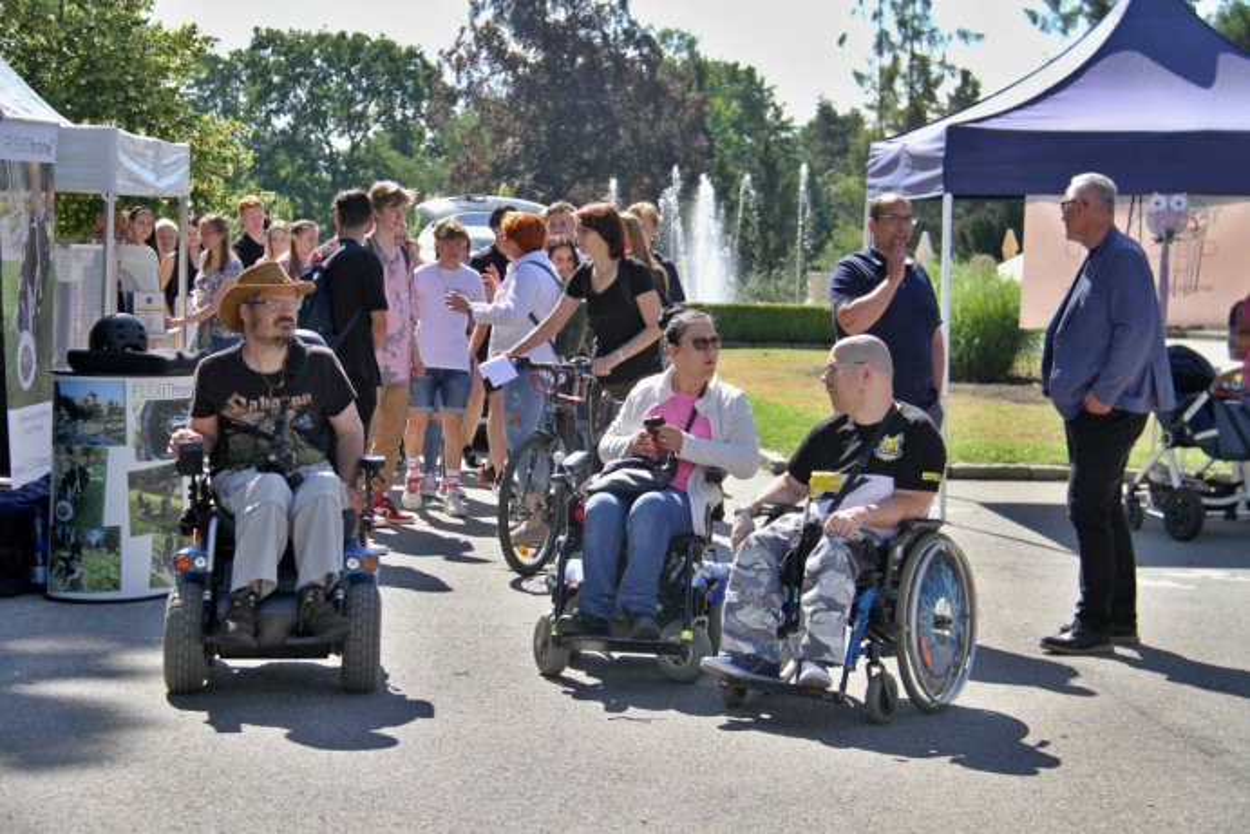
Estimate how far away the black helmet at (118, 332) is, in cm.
939.8
